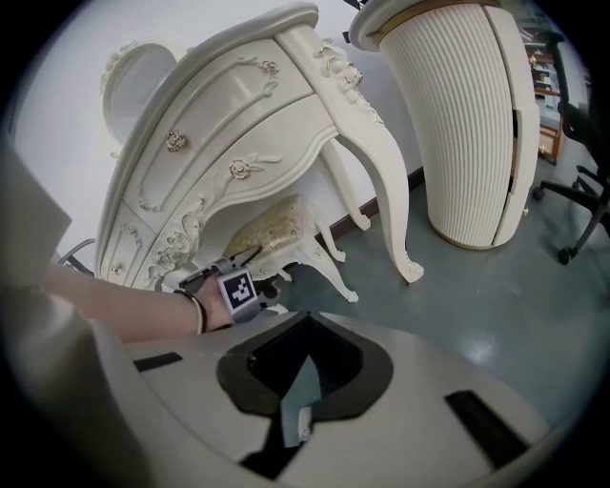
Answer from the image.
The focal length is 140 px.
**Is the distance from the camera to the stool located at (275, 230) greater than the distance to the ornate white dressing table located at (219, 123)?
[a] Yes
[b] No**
a

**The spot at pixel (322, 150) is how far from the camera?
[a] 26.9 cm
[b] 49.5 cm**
b

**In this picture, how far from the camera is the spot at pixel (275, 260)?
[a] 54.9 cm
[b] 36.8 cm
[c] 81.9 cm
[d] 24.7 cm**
b

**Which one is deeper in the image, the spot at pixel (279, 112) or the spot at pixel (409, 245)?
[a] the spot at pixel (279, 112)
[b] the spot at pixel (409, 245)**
b

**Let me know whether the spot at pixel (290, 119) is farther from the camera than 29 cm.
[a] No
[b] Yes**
a

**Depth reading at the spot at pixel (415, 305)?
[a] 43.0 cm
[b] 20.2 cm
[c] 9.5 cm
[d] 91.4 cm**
a

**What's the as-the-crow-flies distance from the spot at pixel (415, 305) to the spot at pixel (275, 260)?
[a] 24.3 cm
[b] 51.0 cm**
b

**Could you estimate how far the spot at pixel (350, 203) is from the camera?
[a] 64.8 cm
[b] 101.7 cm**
a

